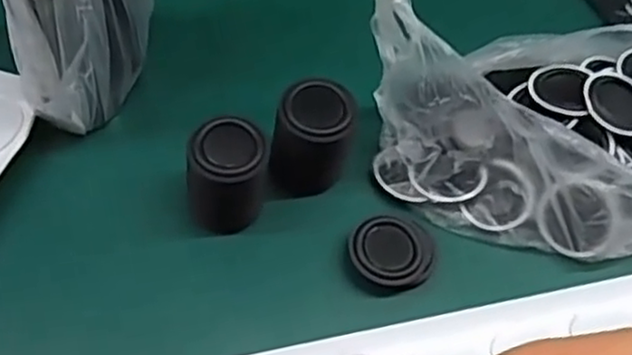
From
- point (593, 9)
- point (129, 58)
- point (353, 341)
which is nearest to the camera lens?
point (353, 341)

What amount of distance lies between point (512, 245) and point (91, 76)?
0.768 ft

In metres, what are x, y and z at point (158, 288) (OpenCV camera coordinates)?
(-0.083, 0.058, 0.357)

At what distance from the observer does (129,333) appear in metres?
0.344

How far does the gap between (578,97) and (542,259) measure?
88 millimetres

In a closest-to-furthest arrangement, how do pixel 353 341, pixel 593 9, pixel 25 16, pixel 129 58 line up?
pixel 25 16 < pixel 353 341 < pixel 129 58 < pixel 593 9

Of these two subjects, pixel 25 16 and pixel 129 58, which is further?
pixel 129 58

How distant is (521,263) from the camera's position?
38.2cm

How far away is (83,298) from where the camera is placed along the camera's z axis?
0.338 meters

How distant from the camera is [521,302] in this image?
1.235 ft

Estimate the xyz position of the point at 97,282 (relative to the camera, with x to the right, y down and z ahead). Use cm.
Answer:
(-11.1, 5.3, 34.4)

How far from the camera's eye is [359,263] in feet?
1.153

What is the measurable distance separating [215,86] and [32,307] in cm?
17.3

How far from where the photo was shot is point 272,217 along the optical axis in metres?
0.386

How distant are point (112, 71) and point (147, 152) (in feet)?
0.170

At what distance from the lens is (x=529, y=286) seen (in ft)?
1.256

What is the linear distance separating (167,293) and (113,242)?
39 mm

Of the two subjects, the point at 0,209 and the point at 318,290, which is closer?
the point at 0,209

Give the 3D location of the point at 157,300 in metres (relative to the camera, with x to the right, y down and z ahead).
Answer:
(-0.083, 0.064, 0.355)

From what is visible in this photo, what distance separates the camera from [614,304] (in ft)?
1.212

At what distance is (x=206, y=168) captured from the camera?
1.069 feet
